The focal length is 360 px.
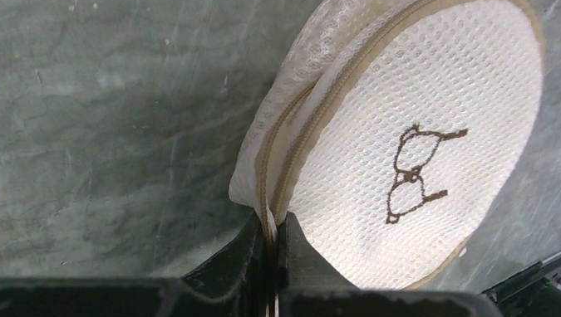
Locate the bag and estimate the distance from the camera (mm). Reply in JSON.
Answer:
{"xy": [405, 141], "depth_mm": 153}

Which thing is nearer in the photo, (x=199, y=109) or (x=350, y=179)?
(x=199, y=109)

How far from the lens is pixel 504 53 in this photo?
0.146 meters

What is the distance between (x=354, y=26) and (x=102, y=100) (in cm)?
8.6

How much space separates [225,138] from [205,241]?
4.5 centimetres

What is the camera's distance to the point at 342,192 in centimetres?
15.3

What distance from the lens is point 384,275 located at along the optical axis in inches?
7.56

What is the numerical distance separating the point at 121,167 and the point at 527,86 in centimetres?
17.7

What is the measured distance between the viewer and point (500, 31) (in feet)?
0.450

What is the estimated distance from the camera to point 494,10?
130 millimetres

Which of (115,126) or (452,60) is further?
(452,60)

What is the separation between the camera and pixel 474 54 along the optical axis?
13.9cm

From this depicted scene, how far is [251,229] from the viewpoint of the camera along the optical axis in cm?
11.5

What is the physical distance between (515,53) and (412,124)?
53 millimetres

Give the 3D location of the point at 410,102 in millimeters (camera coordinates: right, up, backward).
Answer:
(52, 22, -141)

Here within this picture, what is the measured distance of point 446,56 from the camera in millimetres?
134

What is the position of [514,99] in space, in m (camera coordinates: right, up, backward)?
(0.110, 0.028, -0.165)

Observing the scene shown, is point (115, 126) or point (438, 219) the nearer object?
point (115, 126)
